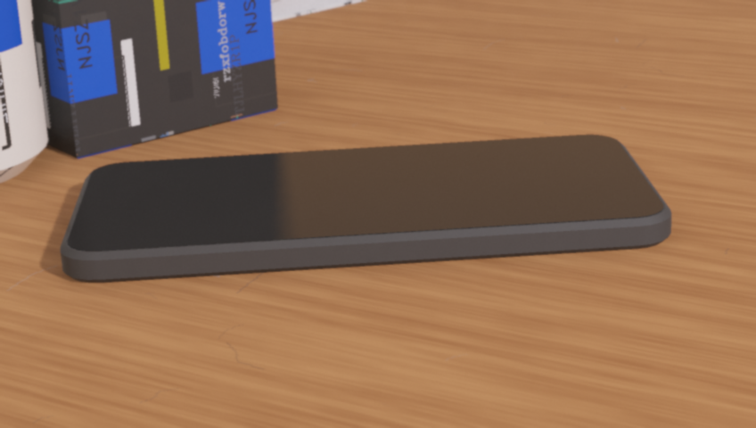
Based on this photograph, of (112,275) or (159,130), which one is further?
(159,130)

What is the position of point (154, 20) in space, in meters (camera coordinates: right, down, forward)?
(-0.068, -0.059, 0.465)

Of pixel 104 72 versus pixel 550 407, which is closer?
pixel 550 407

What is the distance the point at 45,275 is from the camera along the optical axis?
374 mm

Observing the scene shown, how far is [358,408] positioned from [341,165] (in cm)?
12.9

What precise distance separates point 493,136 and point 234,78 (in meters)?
0.087

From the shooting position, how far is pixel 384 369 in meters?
0.316

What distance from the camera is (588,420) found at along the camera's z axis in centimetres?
29.1

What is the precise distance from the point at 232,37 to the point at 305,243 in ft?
0.447

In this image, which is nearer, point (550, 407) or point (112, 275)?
point (550, 407)

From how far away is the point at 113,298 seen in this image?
1.174ft

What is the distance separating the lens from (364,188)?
0.399 meters

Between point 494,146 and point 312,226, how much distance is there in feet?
0.251

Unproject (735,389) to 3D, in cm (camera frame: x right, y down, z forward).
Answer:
(7.1, 3.5, 30.1)

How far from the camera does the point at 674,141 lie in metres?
0.453

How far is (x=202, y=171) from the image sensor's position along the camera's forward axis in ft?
1.372

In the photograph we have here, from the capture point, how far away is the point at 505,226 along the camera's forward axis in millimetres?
369
